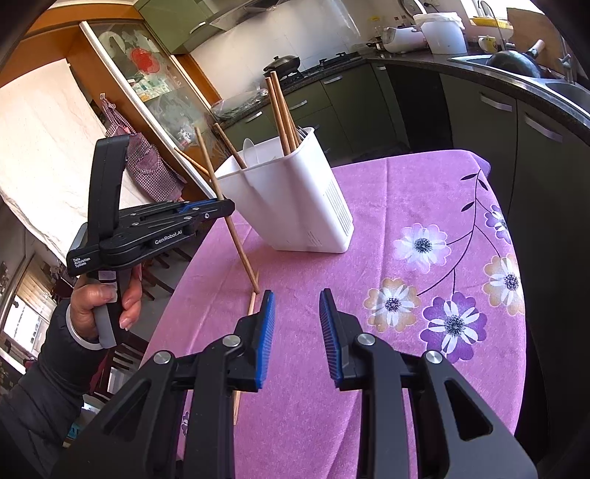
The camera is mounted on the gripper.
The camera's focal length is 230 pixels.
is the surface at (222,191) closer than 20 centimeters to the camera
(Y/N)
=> N.
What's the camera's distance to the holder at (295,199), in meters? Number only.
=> 0.244
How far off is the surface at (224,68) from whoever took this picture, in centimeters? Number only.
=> 158.3
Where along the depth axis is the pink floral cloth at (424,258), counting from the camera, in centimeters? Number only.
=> 23.4
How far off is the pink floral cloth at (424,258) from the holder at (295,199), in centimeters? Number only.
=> 16.5
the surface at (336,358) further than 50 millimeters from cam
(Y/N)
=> Y.
